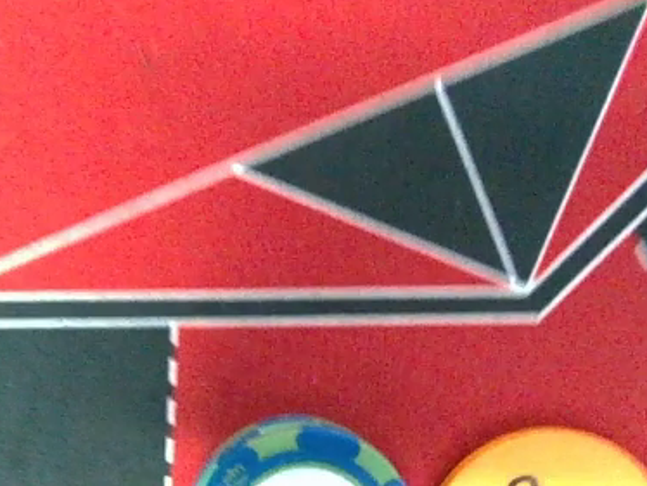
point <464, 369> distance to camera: 0.128 m
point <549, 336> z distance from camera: 0.130 m
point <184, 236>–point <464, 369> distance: 0.058 m
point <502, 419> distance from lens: 0.129 m
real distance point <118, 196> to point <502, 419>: 0.084 m
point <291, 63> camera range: 0.124 m
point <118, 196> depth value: 0.122 m
